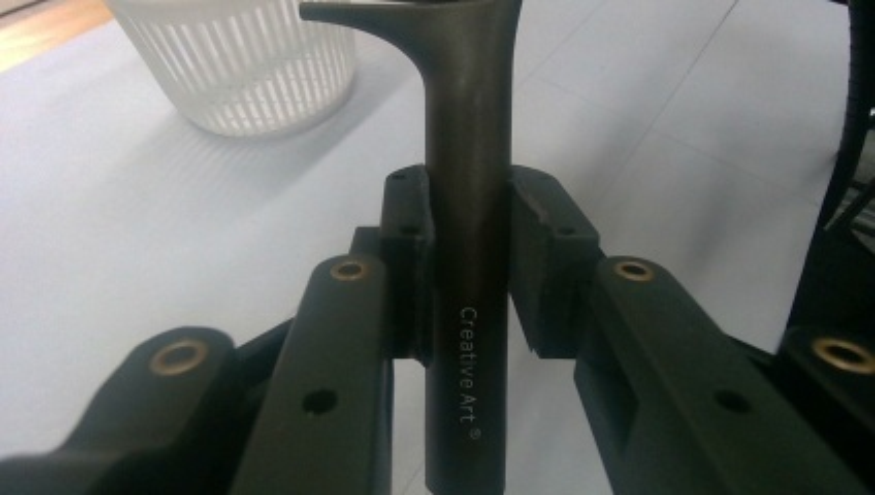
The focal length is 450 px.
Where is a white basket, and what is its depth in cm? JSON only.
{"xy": [252, 67], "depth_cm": 23.8}
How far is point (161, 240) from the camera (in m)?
0.24
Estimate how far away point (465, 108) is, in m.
0.09
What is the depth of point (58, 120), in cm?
28.9
